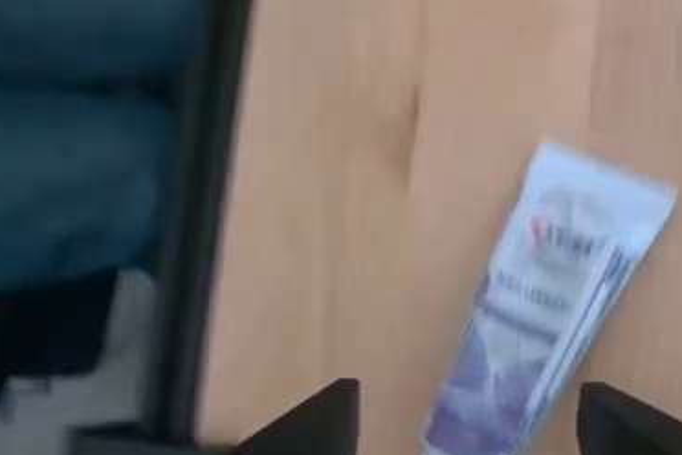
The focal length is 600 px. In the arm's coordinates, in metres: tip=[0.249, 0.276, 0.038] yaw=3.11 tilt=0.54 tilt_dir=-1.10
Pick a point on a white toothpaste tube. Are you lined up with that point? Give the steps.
White toothpaste tube: pixel (530, 342)
Where the gripper would land: (504, 393)
Gap right in the picture: about 0.007 m
Gap up in the picture: about 0.012 m
Picture right, in the arm's axes = (cos(yaw), sin(yaw)) = (cos(3.11), sin(3.11)) = (-1.000, 0.032)
Picture up, in the arm's axes = (-sin(yaw), cos(yaw)) = (-0.032, -1.000)
Move = gap right * picture right + gap up * picture up = 0.007 * (-1.000, 0.032) + 0.012 * (-0.032, -1.000) = (-0.007, -0.012) m
Goal = tip + move = (0.249, 0.276) + (-0.007, -0.012) = (0.242, 0.264) m
Length of the move = sqrt((-0.007)^2 + (-0.012)^2) = 0.014 m
Lined up (within 0.02 m)? 0.014 < 0.02, so yes
